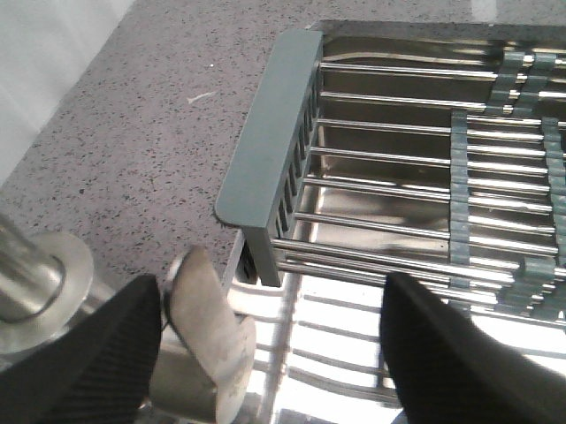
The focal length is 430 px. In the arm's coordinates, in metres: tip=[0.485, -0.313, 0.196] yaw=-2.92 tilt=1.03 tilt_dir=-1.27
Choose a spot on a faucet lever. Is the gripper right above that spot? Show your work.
Faucet lever: at (208, 339)
Spot straight below the gripper: (296, 389)
Error right in the picture ≈ -0.021 m
Error up in the picture ≈ -0.004 m
Picture right, in the arm's axes = (cos(yaw), sin(yaw)) = (cos(-2.92), sin(-2.92)) = (-0.976, -0.220)
Picture up, in the arm's axes = (-sin(yaw), cos(yaw)) = (0.220, -0.976)
Move = error right × picture right + error up × picture up = -0.021 × (-0.976, -0.220) + (-0.004) × (0.220, -0.976) = (0.020, 0.009) m
New position = tip + move = (0.485, -0.313) + (0.020, 0.009) = (0.505, -0.304) m
Length of the move = √(0.020² + 0.009²) = 0.022 m
Lined up (within 0.02 m)? 0.022 ≥ 0.02, so no
